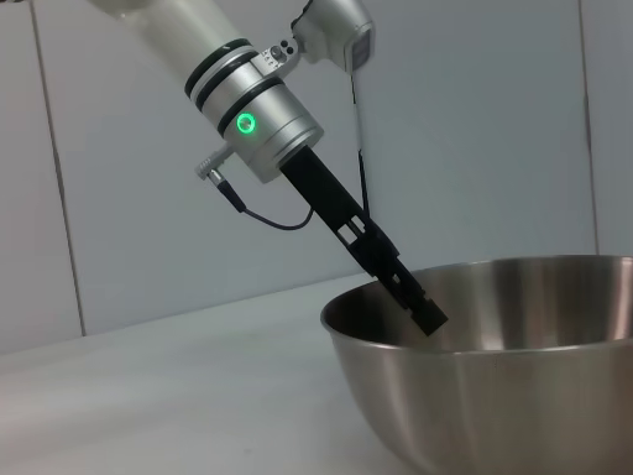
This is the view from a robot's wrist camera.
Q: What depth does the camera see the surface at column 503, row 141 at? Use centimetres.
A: About 82.1 cm
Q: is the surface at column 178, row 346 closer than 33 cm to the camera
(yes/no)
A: No
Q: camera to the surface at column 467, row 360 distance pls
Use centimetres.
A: About 31.4 cm
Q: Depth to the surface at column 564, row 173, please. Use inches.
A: About 29.7 in
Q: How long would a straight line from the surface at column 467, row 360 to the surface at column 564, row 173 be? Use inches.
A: About 19.4 in
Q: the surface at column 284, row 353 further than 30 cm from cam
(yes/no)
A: Yes
